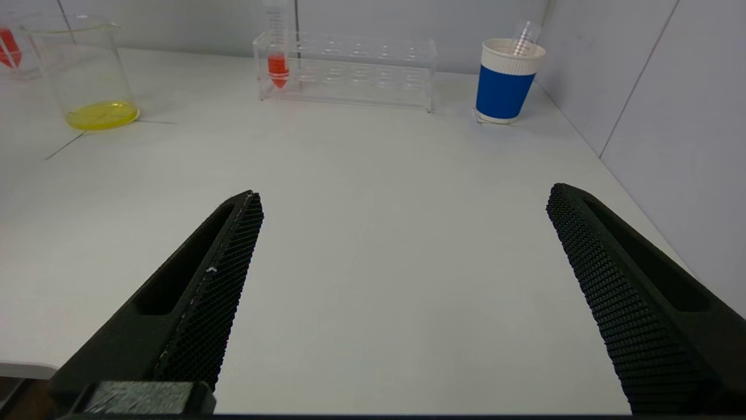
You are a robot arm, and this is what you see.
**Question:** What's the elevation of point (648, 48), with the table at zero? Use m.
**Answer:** 0.122

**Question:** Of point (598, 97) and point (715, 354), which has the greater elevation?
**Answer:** point (715, 354)

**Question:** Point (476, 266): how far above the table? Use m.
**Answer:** 0.000

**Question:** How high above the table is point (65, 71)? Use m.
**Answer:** 0.066

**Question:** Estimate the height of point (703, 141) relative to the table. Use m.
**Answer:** 0.082

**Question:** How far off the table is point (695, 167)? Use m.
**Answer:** 0.061

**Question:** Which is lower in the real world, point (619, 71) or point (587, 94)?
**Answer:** point (587, 94)

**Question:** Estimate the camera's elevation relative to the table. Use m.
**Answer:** 0.214

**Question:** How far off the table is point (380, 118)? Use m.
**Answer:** 0.000

